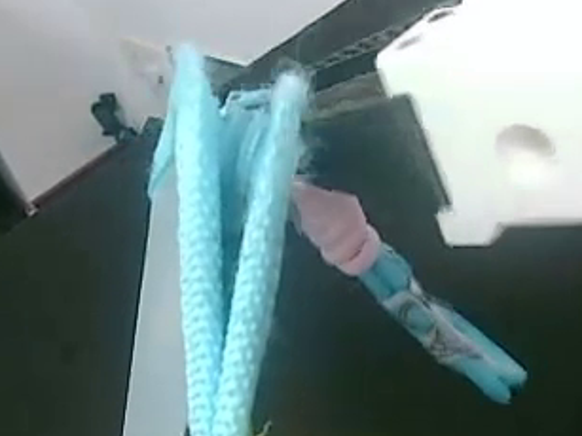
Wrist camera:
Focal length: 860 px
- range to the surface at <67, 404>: 35.8cm
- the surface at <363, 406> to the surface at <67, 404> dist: 13.1cm
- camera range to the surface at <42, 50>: 159.1cm
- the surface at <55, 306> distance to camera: 40.9cm
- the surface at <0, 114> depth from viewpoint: 160.2cm
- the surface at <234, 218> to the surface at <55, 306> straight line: 29.5cm
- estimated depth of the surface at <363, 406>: 31.0cm
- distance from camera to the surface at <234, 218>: 13.6cm
